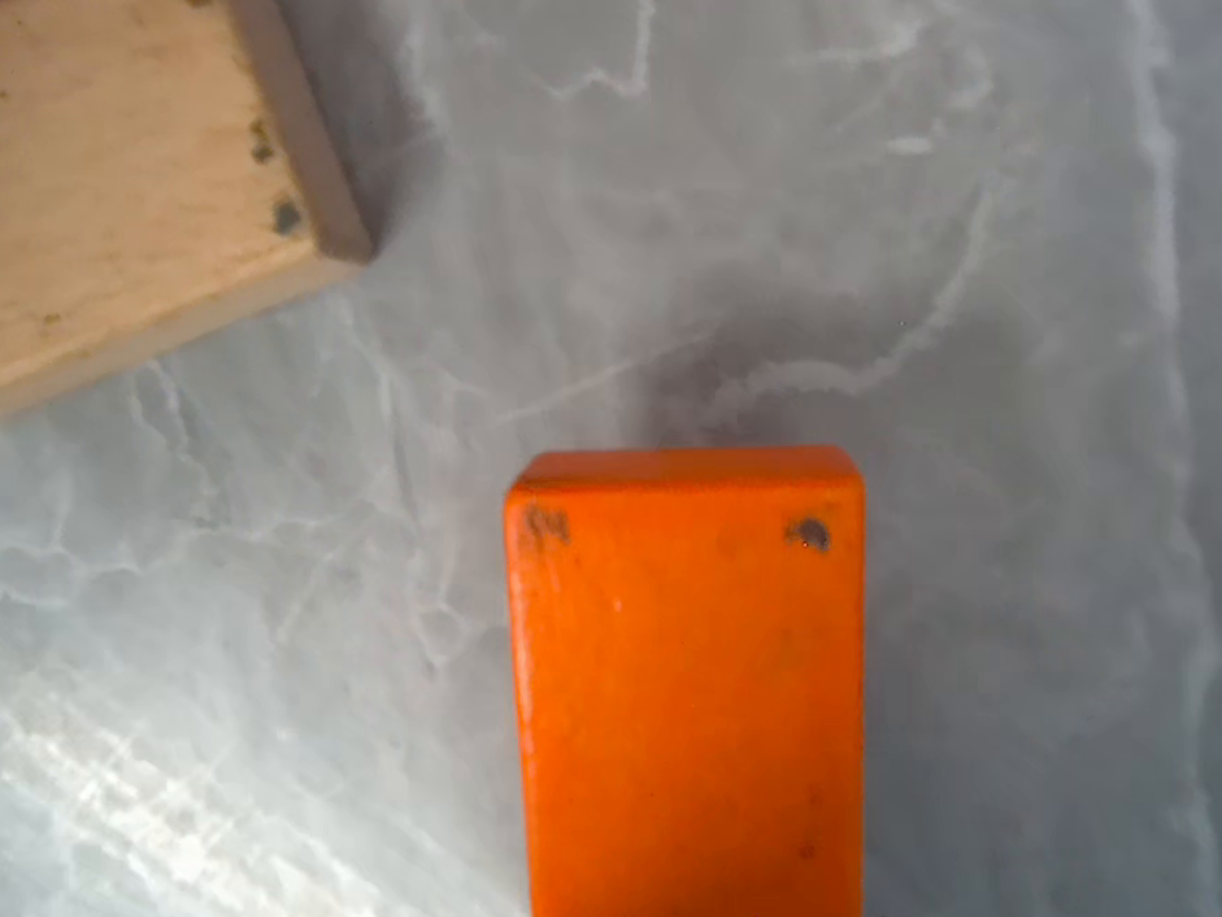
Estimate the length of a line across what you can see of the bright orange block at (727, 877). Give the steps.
Actual span ~ 2.9 cm
Edges: (530, 877), (859, 877)
Span in pixels = 859 - 530 = 329 px
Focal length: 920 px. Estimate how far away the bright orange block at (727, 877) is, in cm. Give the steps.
Distance from the camera = focal length * actual span / span in pixels = 920 * 2.9 / 329 = 8.1 cm
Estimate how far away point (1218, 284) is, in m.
0.100
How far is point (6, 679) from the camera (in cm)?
10.2
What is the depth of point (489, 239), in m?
0.099
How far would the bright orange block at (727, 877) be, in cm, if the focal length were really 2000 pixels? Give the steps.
Distance from the camera = focal length * actual span / span in pixels = 2000 * 2.9 / 329 = 17.6 cm
